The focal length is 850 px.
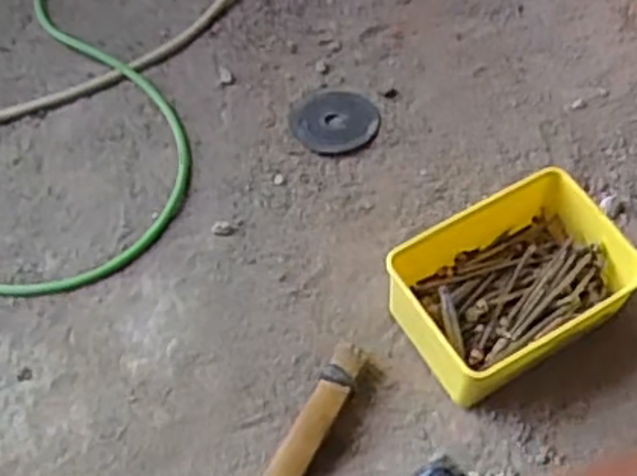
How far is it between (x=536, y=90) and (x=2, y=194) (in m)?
0.47

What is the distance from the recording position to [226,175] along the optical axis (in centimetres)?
73.4

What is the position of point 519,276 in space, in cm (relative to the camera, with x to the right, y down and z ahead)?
(14.8, 2.9, 62.4)

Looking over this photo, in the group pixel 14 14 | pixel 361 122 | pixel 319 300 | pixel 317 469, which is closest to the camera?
pixel 317 469

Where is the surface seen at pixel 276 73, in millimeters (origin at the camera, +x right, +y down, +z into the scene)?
(-38, -151, 788)

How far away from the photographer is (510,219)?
25.35 inches

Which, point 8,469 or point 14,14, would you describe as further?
point 14,14

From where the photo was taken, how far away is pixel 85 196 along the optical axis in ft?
2.40

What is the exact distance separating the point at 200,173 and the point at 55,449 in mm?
254

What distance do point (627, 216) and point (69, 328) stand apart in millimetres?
453

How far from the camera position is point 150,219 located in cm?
71.3

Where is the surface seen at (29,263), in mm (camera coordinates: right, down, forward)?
(-232, 20, 702)

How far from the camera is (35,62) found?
0.83 meters

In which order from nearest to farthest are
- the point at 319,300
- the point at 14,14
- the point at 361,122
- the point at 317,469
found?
the point at 317,469 < the point at 319,300 < the point at 361,122 < the point at 14,14

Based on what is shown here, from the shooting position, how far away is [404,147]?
734mm

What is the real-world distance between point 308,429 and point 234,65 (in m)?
0.37

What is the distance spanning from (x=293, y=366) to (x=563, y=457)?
0.20 meters

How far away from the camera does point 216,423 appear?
0.61 meters

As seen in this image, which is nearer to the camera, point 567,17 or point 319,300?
point 319,300

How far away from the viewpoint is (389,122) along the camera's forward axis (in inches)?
29.55

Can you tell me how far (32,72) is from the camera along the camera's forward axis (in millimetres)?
822

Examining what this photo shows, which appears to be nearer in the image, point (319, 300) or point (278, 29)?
point (319, 300)

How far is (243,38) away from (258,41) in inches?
0.62
